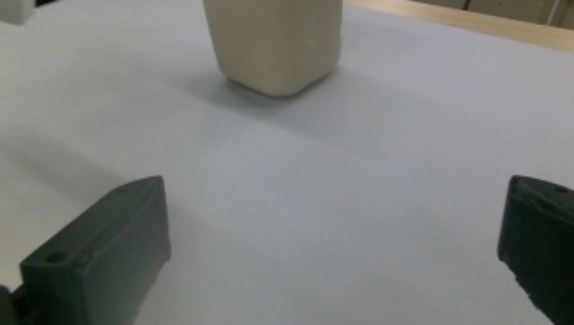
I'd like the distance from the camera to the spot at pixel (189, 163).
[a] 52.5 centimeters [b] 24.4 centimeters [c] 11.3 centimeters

b

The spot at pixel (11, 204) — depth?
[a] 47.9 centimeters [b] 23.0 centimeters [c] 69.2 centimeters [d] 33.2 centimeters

b

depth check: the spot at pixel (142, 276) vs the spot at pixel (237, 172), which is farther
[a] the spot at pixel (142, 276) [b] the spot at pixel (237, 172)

b

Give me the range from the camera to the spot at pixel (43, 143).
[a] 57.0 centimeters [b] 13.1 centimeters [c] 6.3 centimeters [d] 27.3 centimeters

d

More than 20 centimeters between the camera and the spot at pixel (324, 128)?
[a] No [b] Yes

b

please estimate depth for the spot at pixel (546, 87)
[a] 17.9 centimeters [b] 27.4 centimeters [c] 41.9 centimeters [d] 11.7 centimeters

b

